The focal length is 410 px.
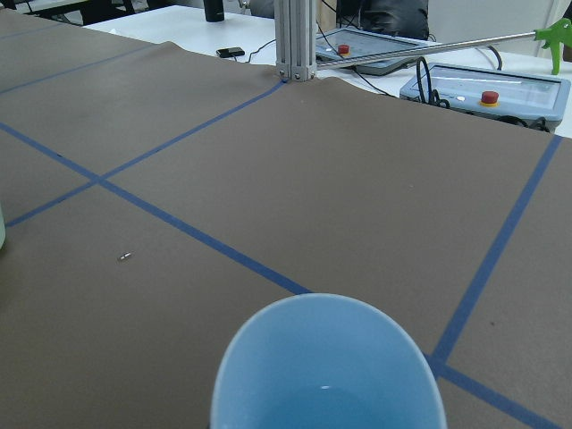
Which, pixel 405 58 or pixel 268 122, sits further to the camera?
pixel 405 58

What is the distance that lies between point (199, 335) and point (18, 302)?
0.16 metres

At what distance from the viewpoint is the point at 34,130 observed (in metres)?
0.58

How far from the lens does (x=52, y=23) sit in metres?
1.11

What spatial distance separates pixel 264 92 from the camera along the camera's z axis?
0.66 metres

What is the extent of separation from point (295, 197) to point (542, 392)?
10.40 inches

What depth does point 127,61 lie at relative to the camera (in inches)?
32.36

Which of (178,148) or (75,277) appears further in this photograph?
(178,148)

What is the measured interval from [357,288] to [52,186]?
1.185 ft

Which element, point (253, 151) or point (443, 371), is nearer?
point (443, 371)

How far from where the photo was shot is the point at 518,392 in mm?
258

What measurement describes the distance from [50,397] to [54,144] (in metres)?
0.39

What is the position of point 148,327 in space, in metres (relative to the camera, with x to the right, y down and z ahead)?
(-0.103, 0.086, 0.308)

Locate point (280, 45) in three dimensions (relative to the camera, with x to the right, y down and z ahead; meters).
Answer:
(-0.010, -0.275, 0.675)

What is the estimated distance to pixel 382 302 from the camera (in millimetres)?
318

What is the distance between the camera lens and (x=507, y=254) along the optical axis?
0.35 metres

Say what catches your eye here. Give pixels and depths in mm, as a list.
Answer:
- aluminium post (295, 40): 656 mm

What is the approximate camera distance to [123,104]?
648 mm
